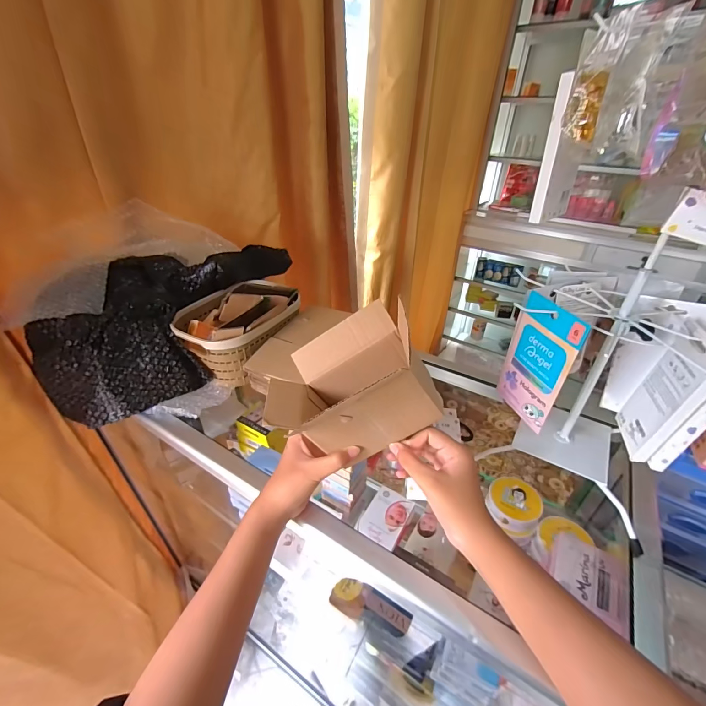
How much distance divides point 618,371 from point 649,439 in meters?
0.092

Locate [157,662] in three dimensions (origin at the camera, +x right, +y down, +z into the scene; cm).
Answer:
(-16.9, 26.8, 30.2)

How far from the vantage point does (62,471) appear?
677mm

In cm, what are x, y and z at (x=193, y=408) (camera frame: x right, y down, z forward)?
(-24.3, 8.5, 53.2)

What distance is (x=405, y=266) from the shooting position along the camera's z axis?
4.340 feet

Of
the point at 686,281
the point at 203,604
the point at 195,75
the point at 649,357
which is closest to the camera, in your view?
the point at 203,604

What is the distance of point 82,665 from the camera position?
0.695 meters

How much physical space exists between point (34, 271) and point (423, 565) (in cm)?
77.6

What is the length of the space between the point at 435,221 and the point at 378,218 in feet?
1.224

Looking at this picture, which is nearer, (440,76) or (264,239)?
(264,239)

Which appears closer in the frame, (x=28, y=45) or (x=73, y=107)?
(x=28, y=45)

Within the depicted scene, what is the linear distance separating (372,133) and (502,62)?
86.6 cm

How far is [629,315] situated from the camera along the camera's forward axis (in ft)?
1.132

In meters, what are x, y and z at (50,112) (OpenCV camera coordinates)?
(-0.466, -0.371, 0.537)

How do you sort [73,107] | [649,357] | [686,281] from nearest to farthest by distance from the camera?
[649,357] < [73,107] < [686,281]

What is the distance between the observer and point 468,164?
1485 millimetres

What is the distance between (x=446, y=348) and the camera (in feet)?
7.220

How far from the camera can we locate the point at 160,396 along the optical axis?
539 millimetres

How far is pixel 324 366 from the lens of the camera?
42.1cm

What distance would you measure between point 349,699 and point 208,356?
1.144 metres

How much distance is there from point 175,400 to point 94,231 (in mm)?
392

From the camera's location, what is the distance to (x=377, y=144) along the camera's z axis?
3.435 feet

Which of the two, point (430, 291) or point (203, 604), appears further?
point (430, 291)
